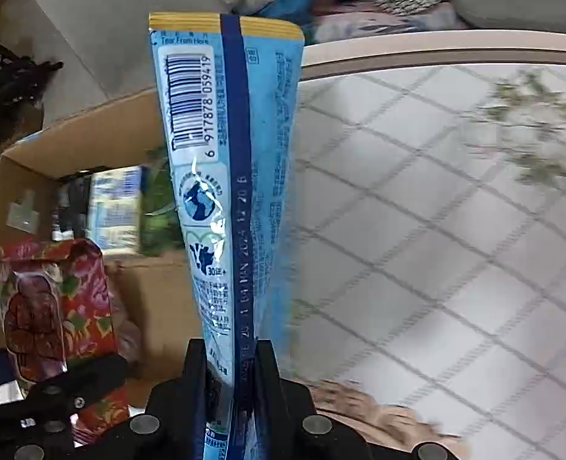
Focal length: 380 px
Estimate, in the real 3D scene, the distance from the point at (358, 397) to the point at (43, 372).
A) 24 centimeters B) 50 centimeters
A
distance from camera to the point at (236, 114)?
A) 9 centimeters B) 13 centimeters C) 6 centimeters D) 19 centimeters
A
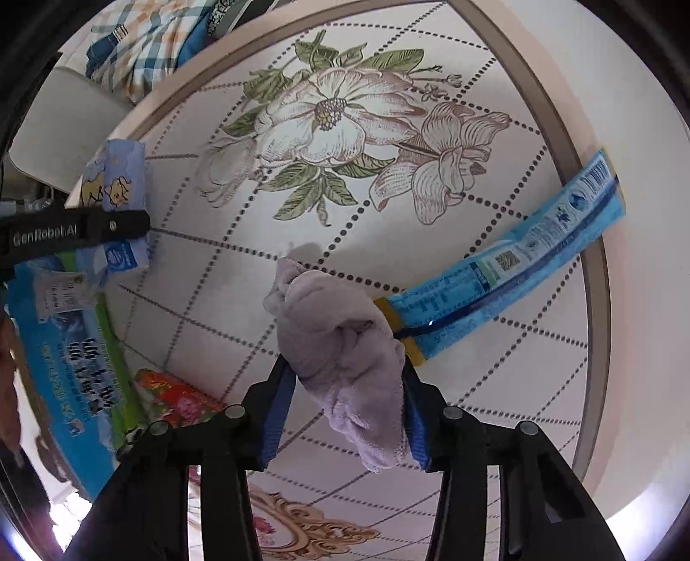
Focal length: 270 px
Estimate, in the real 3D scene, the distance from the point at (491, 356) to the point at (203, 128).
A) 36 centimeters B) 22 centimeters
B
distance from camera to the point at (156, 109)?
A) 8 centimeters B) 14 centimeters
B
